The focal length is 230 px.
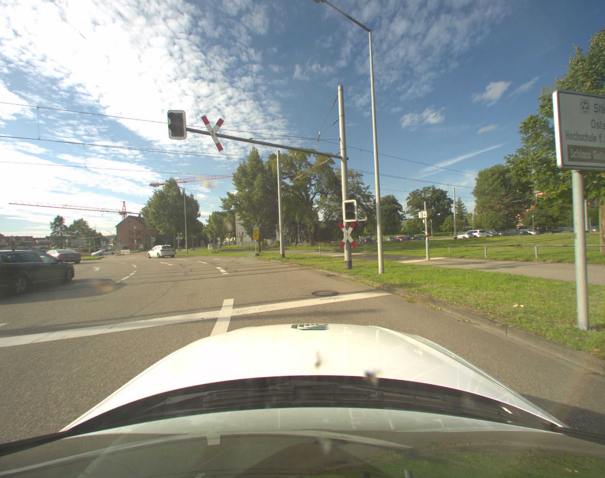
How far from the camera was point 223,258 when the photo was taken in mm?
22760

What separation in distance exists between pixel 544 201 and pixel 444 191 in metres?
68.0

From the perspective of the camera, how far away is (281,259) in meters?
16.9

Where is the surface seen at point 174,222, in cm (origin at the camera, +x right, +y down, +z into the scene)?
(-1942, -219, 3331)

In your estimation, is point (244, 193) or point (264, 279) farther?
point (244, 193)

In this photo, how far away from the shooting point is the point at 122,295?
22.8 ft

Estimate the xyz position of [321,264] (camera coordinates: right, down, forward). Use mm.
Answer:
(867, 1552, 13350)

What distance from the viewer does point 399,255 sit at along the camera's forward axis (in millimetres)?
17775

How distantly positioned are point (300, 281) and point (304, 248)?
71.7ft

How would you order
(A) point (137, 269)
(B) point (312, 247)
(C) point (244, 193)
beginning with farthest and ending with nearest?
(B) point (312, 247) > (C) point (244, 193) > (A) point (137, 269)

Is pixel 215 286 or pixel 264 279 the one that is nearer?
pixel 215 286

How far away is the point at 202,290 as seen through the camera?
288 inches

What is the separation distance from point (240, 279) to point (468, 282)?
7845 mm

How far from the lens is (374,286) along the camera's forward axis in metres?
6.91

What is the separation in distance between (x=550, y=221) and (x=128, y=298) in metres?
103

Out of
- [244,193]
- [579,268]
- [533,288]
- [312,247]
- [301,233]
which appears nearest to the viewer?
[533,288]

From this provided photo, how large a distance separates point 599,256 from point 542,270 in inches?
170

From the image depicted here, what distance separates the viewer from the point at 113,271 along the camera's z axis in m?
13.9

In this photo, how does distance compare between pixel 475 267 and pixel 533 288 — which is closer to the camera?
pixel 533 288

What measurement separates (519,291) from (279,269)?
917cm

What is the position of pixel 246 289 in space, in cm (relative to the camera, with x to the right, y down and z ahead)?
(-193, 164, 718)

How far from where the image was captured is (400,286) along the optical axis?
6.31m

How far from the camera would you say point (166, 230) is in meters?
37.8
